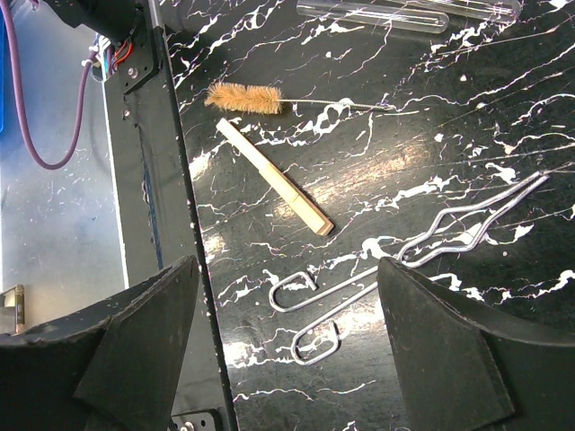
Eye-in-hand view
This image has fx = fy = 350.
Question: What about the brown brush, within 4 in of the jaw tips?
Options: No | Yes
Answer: No

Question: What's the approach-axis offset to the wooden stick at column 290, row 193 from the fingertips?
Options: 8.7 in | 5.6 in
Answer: 5.6 in

